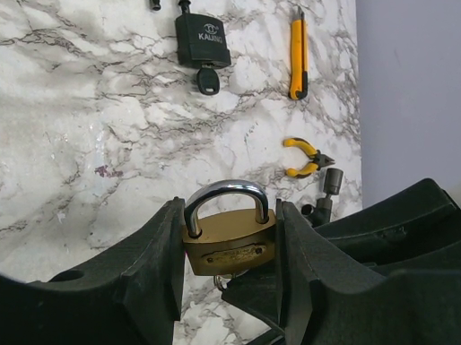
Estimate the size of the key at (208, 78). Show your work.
True size: about 2.6 cm
Edges: (208, 68), (208, 94)
Apparent size = 94 - 68 = 26 px
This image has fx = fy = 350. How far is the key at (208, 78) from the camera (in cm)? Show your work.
Depth = focal length * true size / apparent size = 350 * 2.6 / 26 = 35.0 cm
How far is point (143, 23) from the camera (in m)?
0.323
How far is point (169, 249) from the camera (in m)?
0.102
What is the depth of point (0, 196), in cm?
22.9
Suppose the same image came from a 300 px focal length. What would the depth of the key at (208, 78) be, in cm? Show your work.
Depth = focal length * true size / apparent size = 300 * 2.6 / 26 = 30.0 cm
